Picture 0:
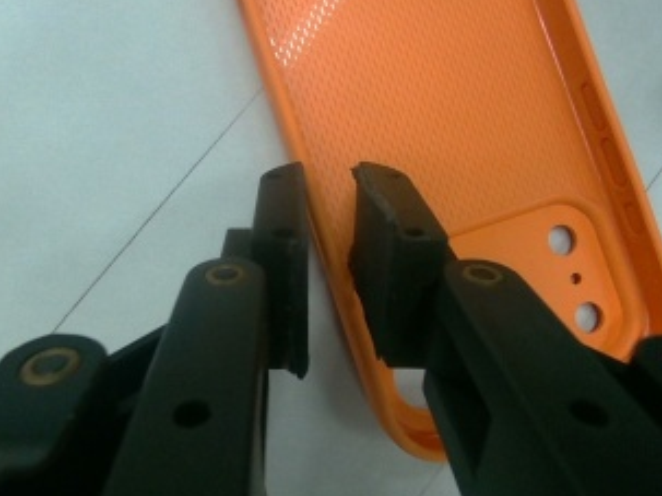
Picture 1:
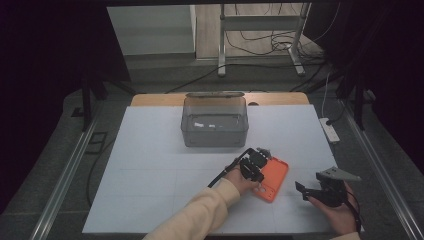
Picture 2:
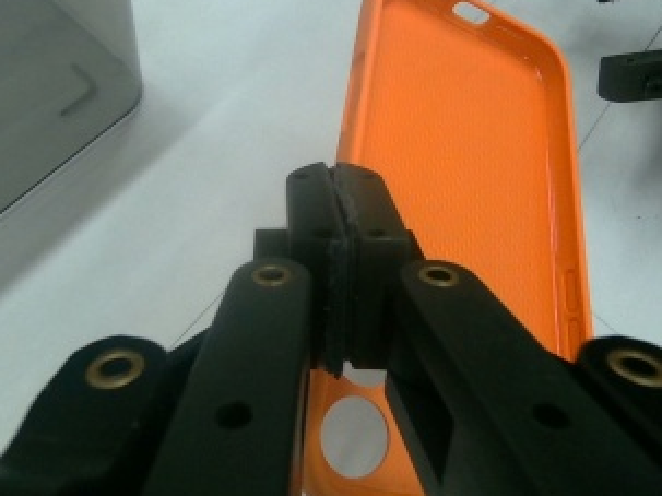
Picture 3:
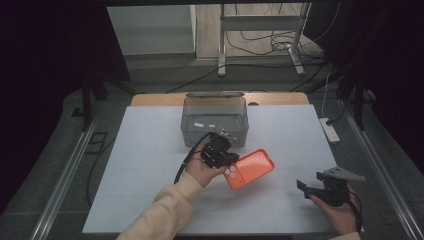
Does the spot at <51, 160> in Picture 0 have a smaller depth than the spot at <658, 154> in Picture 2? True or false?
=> true
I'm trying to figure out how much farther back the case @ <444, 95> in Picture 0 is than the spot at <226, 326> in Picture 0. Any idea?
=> about 5.9 centimetres
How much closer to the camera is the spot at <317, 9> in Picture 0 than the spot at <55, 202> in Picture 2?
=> 7.9 centimetres
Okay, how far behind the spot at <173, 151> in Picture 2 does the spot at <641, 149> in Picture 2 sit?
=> about 7.6 centimetres
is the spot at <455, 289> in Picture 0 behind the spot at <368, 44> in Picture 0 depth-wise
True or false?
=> false
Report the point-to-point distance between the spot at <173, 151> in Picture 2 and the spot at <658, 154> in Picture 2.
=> about 27.8 centimetres
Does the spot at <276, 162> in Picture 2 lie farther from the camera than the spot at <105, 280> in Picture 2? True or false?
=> true
